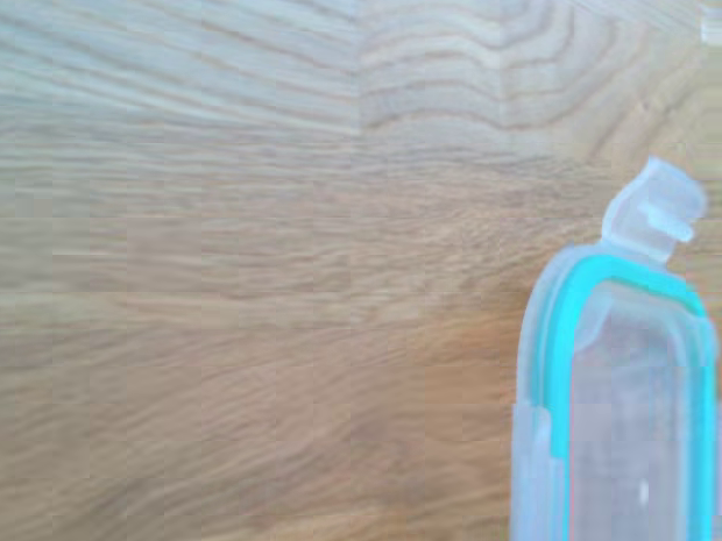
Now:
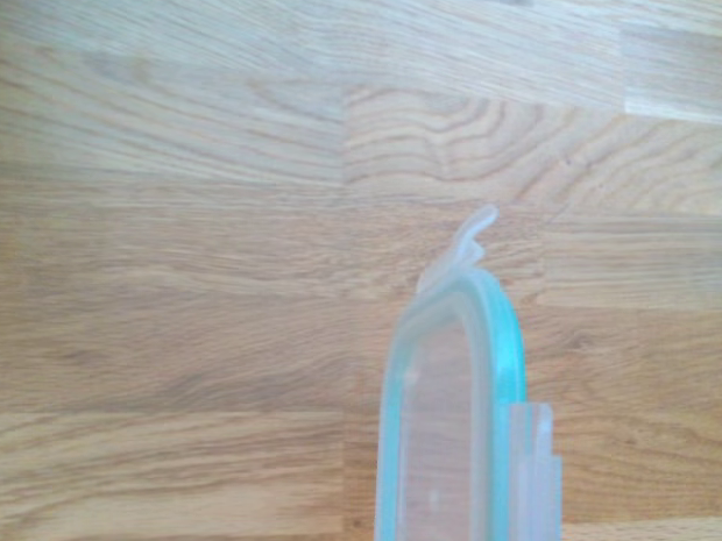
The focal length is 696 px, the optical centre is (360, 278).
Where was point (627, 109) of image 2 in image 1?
[703, 36]
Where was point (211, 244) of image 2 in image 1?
[148, 238]
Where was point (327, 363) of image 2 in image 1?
[352, 432]
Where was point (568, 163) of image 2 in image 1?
[646, 107]
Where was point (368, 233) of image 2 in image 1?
[403, 211]
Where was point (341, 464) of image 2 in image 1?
out of view
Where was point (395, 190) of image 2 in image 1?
[437, 141]
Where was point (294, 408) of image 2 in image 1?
[303, 517]
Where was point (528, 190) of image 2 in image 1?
[603, 144]
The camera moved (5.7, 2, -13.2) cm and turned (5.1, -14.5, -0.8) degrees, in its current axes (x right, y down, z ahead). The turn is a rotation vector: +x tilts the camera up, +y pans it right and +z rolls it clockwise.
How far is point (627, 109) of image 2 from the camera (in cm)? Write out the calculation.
Match in image 1: (703, 36)
Lens distortion: small
Without the rotation = (703, 36) rotated by (-5.1, 14.5, 0.8) degrees = (948, 74)
Disparity in x = 948 - 627 = 321 px
Pixels from centre = 948 - 360 = 588 px
Depth = (focal length × move right - pixels from centre × move ahead) / disparity = (696 × 5.7 - 588 × (-13.2)) / 321 = (3967.2 - (-7761.6)) / 321 = 11728.8 / 321 = 36.5 cm
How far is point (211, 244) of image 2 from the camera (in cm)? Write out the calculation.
Match in image 1: (148, 238)
Lens distortion: small
Without the rotation = (148, 238) rotated by (-5.1, 14.5, 0.8) degrees = (331, 299)
Disparity in x = 331 - 211 = 120 px
Pixels from centre = 331 - 360 = -29 px
Depth = (focal length × move right - pixels from centre × move ahead) / disparity = (696 × 5.7 - (-29) × (-13.2)) / 120 = (3967.2 - 382.8) / 120 = 3584.4 / 120 = 29.9 cm
